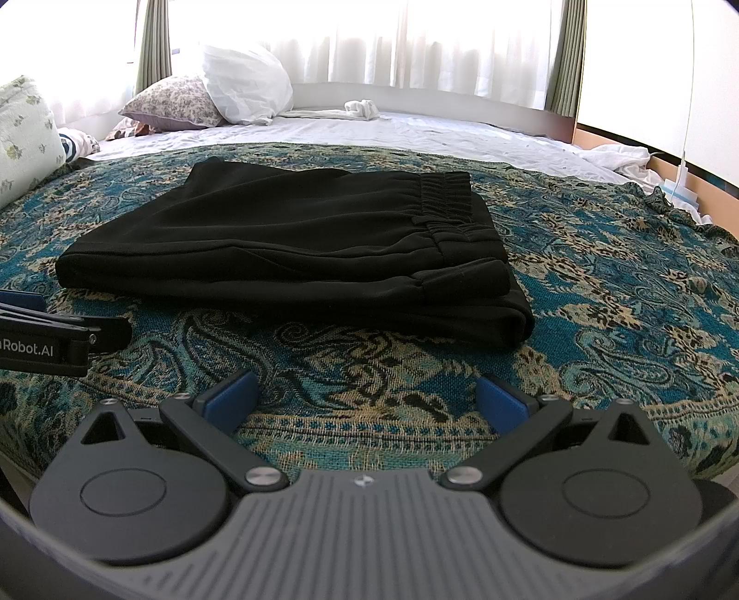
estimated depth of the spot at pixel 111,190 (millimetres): 390
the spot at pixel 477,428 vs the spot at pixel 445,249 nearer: spot at pixel 477,428
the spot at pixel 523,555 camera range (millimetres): 35
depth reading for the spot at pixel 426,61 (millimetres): 1413
